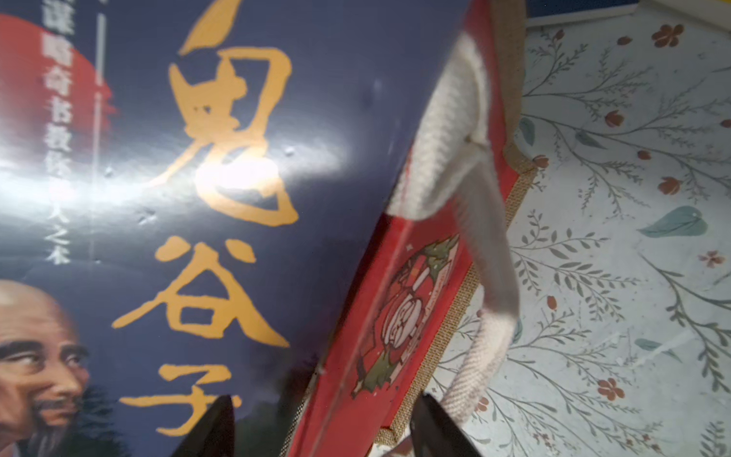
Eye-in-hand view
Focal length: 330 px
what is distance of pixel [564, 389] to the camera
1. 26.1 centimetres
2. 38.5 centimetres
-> 1
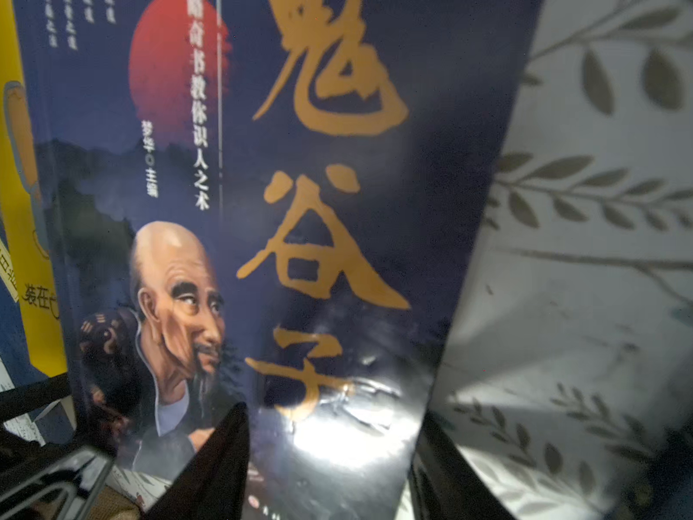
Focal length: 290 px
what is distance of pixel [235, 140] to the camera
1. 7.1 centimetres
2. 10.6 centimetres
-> 1
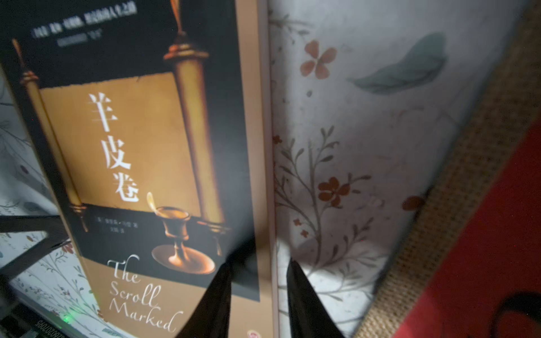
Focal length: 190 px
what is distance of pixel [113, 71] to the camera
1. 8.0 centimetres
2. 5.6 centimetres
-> 1
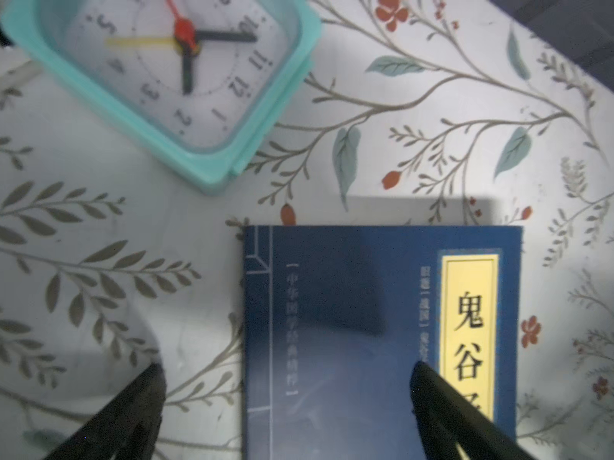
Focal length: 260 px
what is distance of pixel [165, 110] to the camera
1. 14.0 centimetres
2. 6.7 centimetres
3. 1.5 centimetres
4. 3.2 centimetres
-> 2
